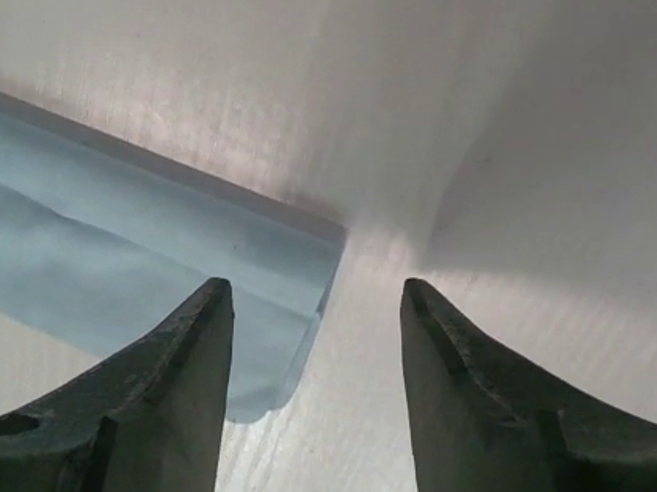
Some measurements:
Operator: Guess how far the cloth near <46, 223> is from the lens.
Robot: Looks like 180 millimeters.
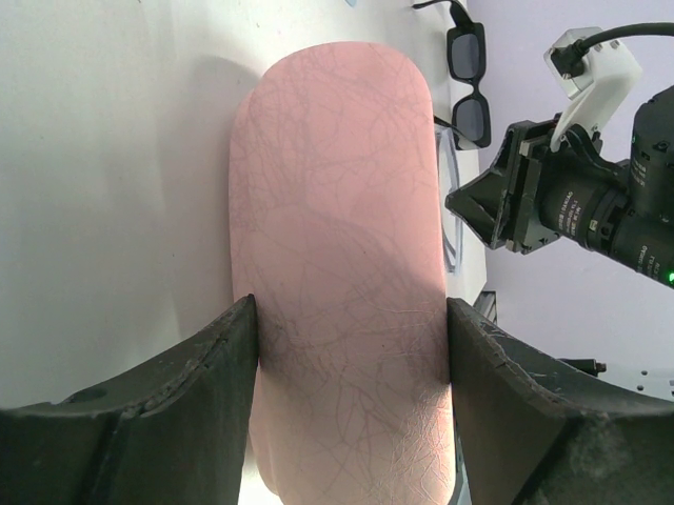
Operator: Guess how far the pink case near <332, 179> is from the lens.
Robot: Looks like 132 millimeters.
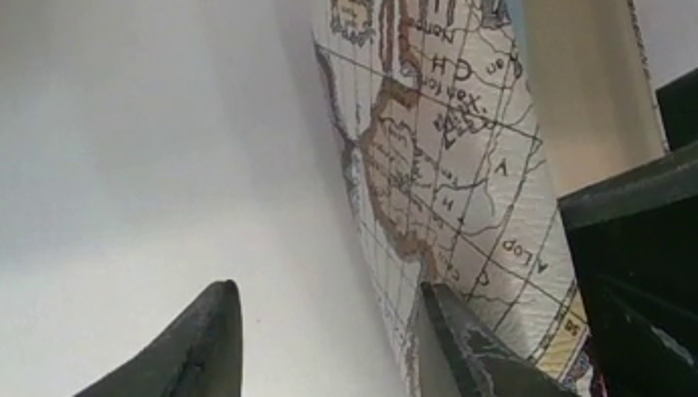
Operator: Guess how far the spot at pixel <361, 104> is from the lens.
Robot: Looks like 150 millimeters.
